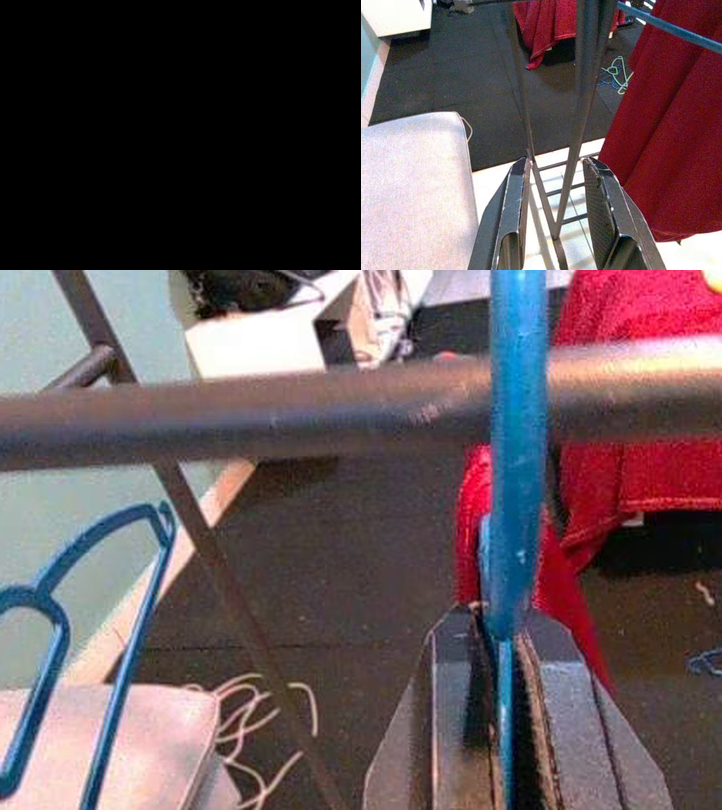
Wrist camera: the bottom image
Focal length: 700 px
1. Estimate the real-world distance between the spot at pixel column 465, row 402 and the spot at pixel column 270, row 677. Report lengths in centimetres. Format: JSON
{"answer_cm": 59.7}
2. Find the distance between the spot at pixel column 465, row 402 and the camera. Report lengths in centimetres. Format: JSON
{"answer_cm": 11.7}
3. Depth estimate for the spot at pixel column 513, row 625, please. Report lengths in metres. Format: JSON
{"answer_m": 0.078}
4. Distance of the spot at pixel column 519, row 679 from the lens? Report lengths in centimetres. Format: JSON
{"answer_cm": 8.5}
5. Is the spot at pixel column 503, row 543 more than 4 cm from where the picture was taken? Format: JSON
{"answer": true}
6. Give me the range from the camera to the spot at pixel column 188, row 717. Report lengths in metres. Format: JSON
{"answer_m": 0.974}
